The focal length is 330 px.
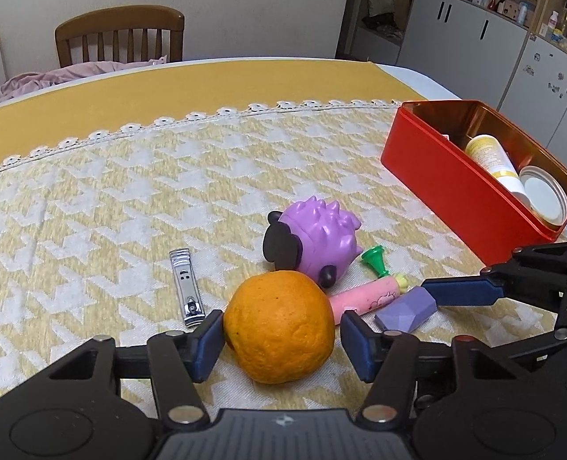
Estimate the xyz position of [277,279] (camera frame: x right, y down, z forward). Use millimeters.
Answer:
(-3, 21, 144)

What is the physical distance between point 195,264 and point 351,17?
320.6 centimetres

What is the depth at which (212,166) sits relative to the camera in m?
0.276

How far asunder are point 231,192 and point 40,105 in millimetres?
329

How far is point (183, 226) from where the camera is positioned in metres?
0.226

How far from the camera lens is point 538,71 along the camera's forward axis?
4.393ft

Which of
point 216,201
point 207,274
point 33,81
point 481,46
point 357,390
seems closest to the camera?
point 357,390

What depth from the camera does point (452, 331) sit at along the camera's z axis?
0.632 ft

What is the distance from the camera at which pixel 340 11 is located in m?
1.130

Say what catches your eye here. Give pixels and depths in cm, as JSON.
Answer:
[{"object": "nail clipper", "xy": [187, 288], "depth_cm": 18.6}, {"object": "purple spiky toy", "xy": [317, 239], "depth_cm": 17.8}, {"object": "wooden chair", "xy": [120, 20], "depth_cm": 76.6}, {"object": "orange", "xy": [280, 326], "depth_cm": 12.8}]

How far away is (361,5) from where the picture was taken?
249.9 centimetres

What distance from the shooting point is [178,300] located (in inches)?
7.34

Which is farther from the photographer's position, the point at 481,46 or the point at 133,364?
the point at 481,46

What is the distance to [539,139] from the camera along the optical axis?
1490 mm

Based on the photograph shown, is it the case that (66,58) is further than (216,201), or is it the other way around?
(66,58)

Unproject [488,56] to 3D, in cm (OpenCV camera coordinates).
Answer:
(131.8, -113.4, 162.0)

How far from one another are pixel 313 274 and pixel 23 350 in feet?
0.597

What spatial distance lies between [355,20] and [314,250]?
320.9 centimetres
